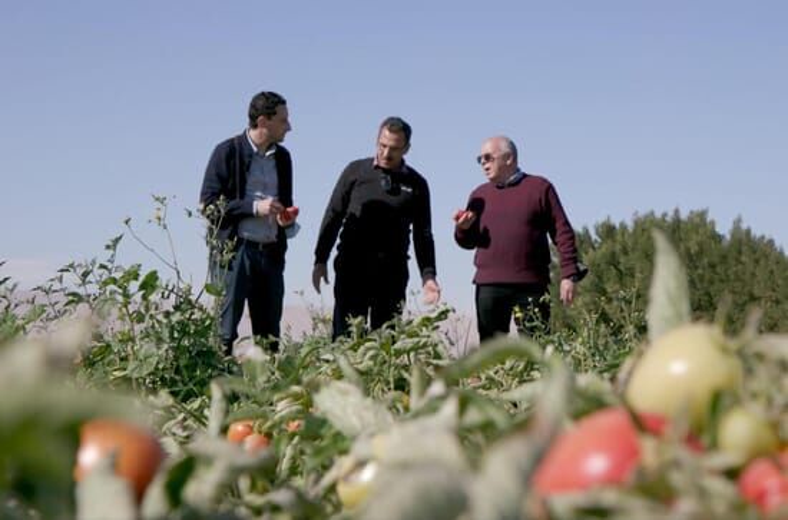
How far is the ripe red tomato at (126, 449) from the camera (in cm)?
137.6
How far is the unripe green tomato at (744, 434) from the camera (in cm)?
121.5
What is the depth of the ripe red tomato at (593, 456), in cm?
117.7
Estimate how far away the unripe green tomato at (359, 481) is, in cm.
149.4
